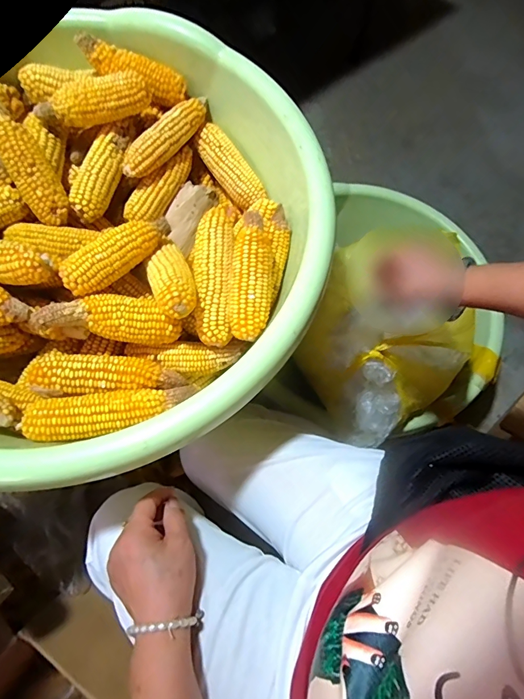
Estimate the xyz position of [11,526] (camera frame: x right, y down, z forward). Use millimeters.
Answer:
(-410, 290, 656)

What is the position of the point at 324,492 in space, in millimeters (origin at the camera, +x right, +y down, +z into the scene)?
(65, 151, 420)

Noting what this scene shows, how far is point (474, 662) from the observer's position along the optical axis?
15.9 centimetres

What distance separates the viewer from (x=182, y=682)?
30.4 centimetres

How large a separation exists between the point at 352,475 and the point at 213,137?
471 millimetres

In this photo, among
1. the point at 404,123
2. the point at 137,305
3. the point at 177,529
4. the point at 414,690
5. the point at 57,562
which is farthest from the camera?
the point at 404,123

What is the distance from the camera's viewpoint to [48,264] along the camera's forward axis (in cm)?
41.5

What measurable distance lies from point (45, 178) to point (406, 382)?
1.902 ft

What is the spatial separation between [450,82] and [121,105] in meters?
1.335

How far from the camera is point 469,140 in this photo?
1.306 meters

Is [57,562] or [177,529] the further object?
[57,562]

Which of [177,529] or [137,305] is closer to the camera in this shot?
[177,529]

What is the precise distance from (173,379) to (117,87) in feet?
1.139

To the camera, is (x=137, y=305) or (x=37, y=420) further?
(x=137, y=305)

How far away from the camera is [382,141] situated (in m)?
1.277

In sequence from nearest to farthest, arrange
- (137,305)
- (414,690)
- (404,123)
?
1. (414,690)
2. (137,305)
3. (404,123)

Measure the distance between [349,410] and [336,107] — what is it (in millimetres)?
1110

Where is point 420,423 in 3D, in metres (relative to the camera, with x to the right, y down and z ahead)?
(0.293, 0.136, 0.737)

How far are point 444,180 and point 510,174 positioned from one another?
0.217m

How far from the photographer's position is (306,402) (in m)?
0.752

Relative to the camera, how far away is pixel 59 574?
0.651m

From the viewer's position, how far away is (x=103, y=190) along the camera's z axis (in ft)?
1.615

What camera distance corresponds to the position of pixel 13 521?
2.156ft
